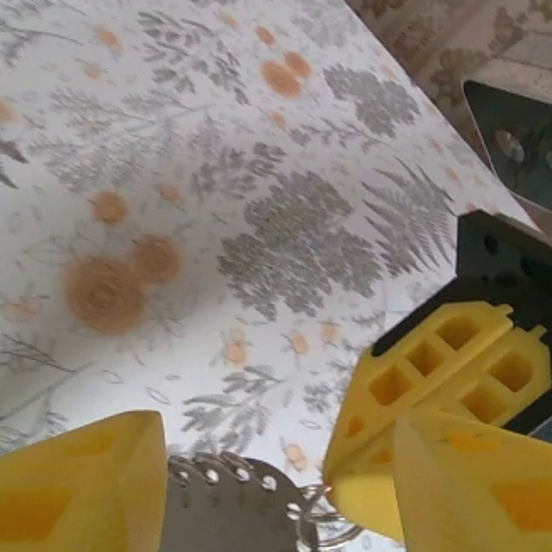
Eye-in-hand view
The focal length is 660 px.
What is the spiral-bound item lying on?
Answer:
It is lying on the white surface with the leafy, floral print.
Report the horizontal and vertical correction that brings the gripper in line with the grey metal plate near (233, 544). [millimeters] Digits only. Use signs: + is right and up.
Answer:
[-12, -76]
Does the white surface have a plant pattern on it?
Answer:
Yes, it does.
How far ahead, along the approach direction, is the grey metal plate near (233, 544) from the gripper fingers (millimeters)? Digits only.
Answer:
39
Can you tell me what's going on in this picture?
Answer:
Yellow gripper fingers are seen close up over a white surface printed with grey leaves and orange flowers, with a spiral-bound item at the bottom and a black and yellow object on the right.
